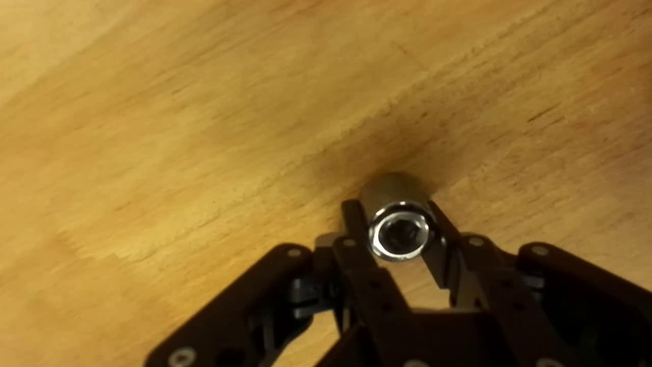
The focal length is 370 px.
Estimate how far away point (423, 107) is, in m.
0.15
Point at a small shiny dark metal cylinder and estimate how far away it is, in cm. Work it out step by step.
Location: (395, 198)
Endpoints: (389, 173), (407, 259)
Span in the image = sqrt((407 - 389)**2 + (259 - 173)**2) = 88 px
Real span ~ 3.8 cm
Depth = focal length * real span / span in the image = 370 * 3.8 / 88 = 16.0 cm
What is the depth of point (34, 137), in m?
0.17
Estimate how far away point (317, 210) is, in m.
0.17
